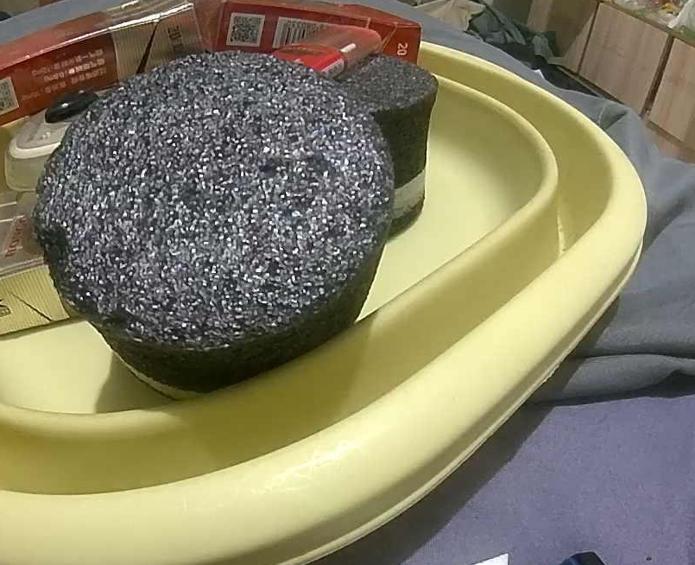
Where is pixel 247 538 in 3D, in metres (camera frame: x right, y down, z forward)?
(-0.012, 0.030, 0.058)

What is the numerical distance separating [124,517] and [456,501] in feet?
0.209

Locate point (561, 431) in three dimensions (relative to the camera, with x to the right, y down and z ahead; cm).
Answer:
(4.8, 3.1, 11.0)

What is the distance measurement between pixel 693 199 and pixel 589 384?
0.392ft

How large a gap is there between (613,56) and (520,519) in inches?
66.46

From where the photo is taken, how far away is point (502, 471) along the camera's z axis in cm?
10.1

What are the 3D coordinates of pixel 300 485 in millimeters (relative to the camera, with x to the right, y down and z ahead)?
(-6, 24, 61)

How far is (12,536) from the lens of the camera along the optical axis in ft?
0.176

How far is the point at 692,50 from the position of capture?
3.723 feet

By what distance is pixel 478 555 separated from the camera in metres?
0.087

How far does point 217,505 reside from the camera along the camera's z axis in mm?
58

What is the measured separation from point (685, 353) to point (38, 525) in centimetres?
15.6

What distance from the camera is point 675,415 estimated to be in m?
0.115

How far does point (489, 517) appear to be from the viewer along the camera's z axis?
0.093 m

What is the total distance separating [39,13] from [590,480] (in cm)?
65.6

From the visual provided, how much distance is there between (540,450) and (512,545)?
0.024m

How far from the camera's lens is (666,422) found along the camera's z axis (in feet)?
0.371

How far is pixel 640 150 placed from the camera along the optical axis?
20.9 cm
